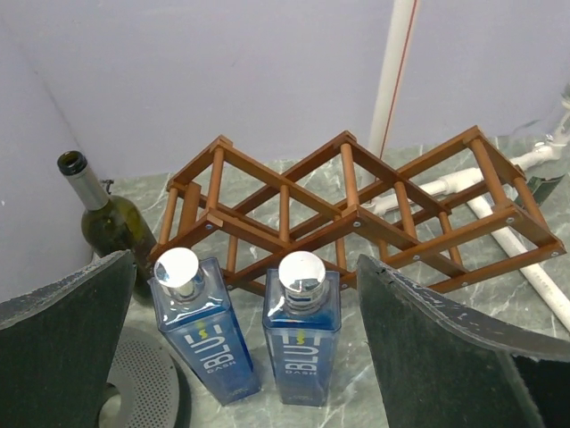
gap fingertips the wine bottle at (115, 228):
14in
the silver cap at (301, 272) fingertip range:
5in
